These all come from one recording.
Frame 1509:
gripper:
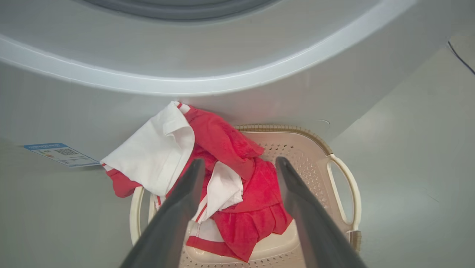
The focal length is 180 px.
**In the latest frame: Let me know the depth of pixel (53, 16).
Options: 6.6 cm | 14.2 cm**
14.2 cm

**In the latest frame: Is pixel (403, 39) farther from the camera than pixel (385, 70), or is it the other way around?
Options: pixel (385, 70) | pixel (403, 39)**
pixel (385, 70)

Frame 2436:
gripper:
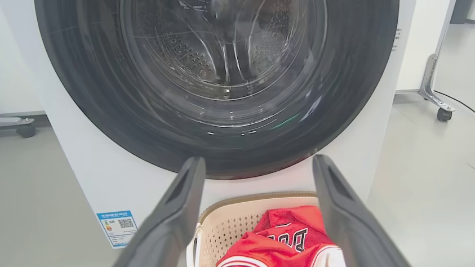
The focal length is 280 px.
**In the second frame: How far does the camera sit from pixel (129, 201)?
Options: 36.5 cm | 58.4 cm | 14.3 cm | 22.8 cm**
58.4 cm

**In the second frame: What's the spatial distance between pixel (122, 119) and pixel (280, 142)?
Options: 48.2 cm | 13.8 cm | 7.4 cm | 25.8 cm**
25.8 cm

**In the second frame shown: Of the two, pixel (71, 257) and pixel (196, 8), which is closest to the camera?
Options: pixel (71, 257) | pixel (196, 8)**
pixel (196, 8)

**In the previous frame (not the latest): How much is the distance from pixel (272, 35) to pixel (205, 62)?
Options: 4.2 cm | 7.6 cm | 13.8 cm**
7.6 cm

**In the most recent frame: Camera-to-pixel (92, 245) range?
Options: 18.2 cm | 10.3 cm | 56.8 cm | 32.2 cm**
56.8 cm

